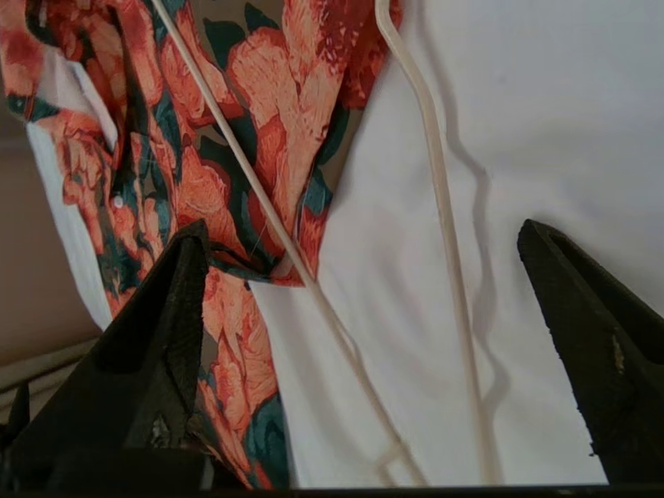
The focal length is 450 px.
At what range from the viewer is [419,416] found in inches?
6.92

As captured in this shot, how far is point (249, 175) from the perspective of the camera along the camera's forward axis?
205mm

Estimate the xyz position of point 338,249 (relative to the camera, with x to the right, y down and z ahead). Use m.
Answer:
(0.002, 0.000, 0.183)

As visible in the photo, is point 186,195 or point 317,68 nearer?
point 317,68

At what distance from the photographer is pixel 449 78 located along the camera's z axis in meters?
0.120

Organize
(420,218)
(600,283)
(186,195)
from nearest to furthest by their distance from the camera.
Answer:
(600,283) < (420,218) < (186,195)

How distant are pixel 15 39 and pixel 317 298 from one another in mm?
455

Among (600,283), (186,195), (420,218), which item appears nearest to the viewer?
(600,283)

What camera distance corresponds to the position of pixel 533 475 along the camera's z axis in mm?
144

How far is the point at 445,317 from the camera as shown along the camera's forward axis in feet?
0.492

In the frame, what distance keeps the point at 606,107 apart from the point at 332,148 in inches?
3.64

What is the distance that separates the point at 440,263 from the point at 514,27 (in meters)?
0.070

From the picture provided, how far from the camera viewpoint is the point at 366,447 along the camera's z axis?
21.5 centimetres

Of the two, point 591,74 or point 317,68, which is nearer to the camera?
point 591,74

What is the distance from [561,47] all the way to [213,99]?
0.159m

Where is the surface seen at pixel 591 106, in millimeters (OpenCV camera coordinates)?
(57, -31, 97)

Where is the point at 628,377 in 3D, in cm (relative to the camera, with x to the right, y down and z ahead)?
(5.0, 2.2, 7.5)

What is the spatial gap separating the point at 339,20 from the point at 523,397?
130 millimetres

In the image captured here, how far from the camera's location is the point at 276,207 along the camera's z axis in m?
0.202

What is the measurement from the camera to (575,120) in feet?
0.328

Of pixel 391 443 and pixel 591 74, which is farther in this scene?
pixel 391 443

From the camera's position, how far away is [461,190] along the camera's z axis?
129 mm

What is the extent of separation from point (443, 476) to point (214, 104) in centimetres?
19.2
